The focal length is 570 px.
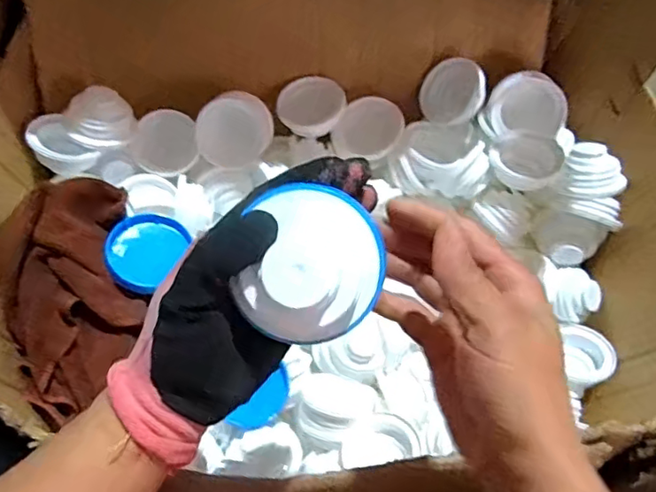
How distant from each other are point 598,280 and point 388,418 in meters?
0.271

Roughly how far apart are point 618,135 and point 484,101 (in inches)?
5.46

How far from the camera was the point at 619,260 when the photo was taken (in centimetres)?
60.7

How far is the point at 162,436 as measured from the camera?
0.284 meters

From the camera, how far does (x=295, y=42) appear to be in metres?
0.638

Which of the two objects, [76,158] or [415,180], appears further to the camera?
[415,180]

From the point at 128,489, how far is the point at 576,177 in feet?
1.687

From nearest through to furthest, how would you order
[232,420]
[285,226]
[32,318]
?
1. [285,226]
2. [32,318]
3. [232,420]

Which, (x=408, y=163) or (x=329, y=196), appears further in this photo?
(x=408, y=163)

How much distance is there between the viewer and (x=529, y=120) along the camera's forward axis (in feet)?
2.086

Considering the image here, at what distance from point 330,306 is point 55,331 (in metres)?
0.314

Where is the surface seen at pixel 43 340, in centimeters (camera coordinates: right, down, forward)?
(-23.9, 7.9, 46.9)

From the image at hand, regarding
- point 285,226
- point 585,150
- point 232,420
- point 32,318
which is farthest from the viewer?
point 585,150

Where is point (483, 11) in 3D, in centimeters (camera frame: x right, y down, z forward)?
(17.0, -25.7, 64.0)

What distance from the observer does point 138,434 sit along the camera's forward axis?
279 millimetres

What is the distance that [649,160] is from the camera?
0.580 m

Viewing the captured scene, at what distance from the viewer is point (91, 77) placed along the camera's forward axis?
596 mm

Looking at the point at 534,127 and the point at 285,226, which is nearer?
the point at 285,226

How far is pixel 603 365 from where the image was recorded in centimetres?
59.0

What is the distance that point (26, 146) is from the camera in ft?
1.812

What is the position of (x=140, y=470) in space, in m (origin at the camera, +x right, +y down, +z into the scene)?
(-0.095, 0.113, 0.284)

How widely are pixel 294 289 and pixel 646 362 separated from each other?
434 millimetres

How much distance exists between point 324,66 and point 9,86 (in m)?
0.329
